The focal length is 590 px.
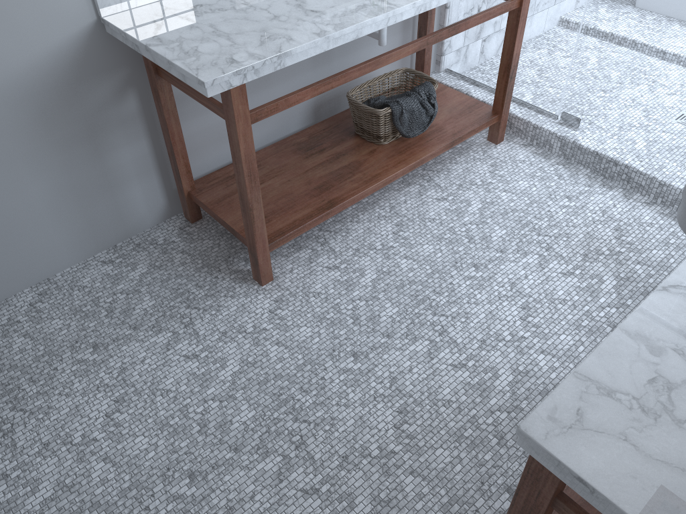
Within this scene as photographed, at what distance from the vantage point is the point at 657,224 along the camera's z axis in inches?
96.6

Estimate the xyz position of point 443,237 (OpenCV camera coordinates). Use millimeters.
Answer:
(411, -78, 2419)

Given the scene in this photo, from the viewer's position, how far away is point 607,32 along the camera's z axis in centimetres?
482

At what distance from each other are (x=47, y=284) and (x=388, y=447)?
4.73ft

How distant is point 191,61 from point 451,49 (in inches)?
167

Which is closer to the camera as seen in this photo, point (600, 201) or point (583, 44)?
point (600, 201)

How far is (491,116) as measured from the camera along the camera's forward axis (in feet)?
9.16

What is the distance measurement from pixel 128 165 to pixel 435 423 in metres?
1.48

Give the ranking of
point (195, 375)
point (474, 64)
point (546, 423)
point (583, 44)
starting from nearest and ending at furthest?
point (546, 423)
point (195, 375)
point (583, 44)
point (474, 64)

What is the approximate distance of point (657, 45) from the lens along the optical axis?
452cm

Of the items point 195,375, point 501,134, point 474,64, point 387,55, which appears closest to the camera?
point 195,375

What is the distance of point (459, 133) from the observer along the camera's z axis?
2691 millimetres

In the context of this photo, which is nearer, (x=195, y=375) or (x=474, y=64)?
(x=195, y=375)

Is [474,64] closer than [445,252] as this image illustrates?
No

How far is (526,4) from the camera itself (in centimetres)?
247

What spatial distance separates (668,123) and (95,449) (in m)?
4.04

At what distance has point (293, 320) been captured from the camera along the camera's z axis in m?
2.12

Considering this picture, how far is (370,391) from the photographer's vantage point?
1.89 metres

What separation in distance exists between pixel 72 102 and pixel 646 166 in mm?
2306

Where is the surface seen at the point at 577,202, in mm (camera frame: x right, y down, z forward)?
(1016, -236, 2571)

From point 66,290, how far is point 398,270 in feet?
4.13

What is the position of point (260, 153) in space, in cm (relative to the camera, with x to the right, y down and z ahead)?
(-36, -45, 261)

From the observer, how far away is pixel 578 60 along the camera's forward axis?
15.7 ft
